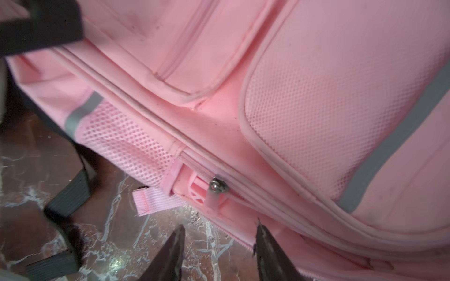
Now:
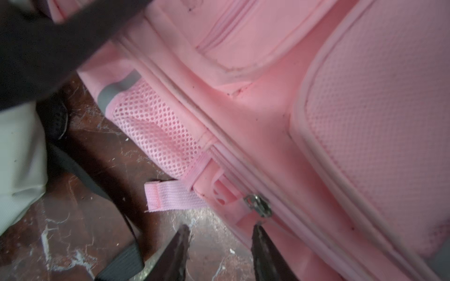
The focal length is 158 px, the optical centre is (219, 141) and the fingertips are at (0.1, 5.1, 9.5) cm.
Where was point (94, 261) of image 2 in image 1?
[47, 197]
